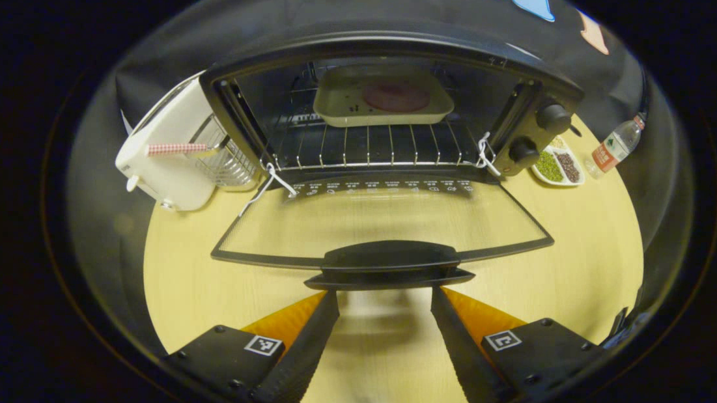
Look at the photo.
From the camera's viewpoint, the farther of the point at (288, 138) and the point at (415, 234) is the point at (288, 138).
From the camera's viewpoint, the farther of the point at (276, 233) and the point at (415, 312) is the point at (276, 233).
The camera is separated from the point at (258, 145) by 8 inches.
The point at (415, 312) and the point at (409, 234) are 4 inches apart.
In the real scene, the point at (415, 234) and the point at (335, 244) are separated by 4 inches, point to point.
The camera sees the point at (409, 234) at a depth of 9 inches.
